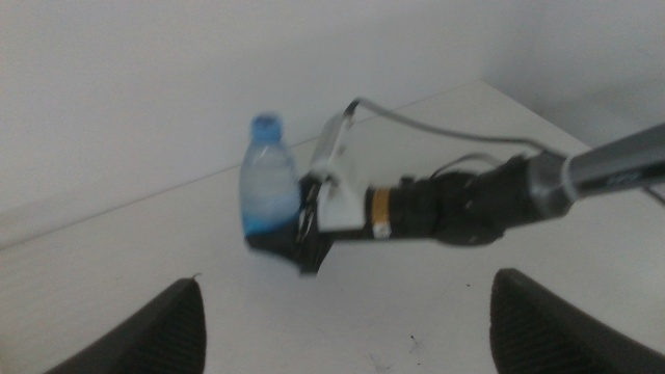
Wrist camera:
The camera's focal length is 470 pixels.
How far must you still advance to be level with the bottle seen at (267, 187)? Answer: 0.337 m forward.
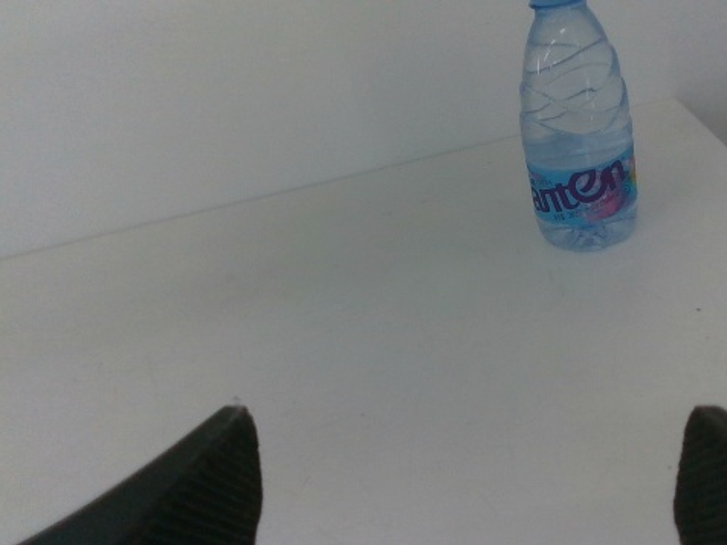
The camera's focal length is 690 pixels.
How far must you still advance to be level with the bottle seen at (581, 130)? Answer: 0.300 m forward.
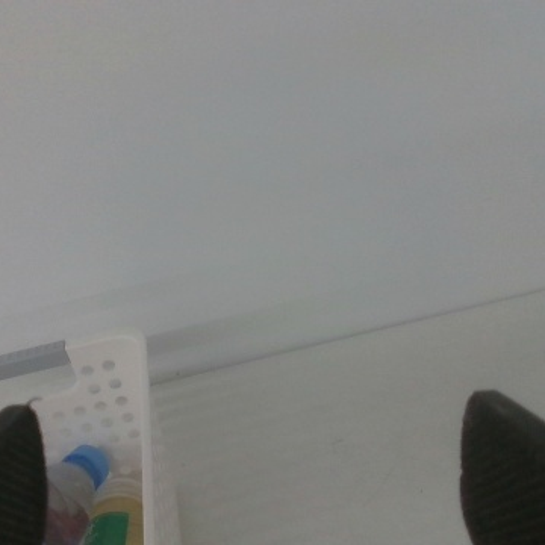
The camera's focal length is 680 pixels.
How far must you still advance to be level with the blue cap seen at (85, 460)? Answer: 0.297 m forward.
